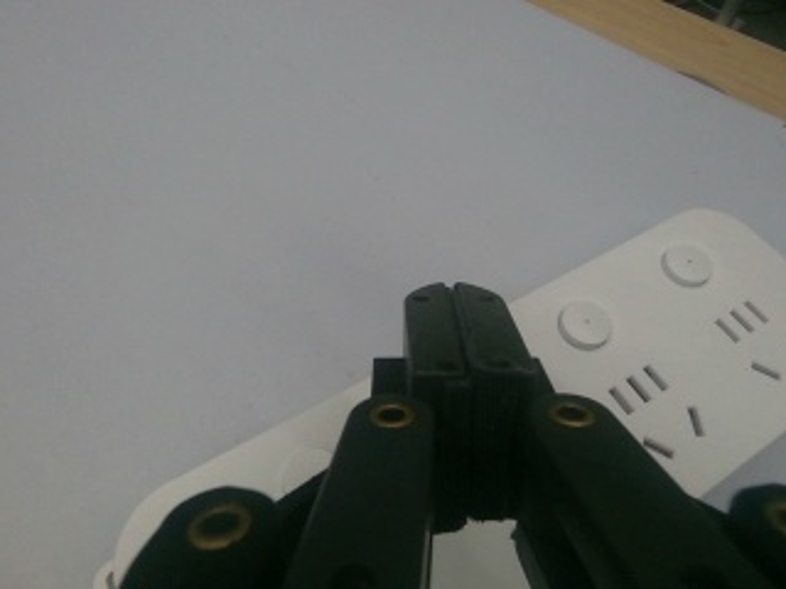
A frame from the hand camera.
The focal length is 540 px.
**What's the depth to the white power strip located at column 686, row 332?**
5.9 in

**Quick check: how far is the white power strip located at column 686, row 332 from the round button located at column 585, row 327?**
1.2 in

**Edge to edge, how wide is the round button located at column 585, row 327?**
0.6 in

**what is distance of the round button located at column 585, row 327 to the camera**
5.8 in

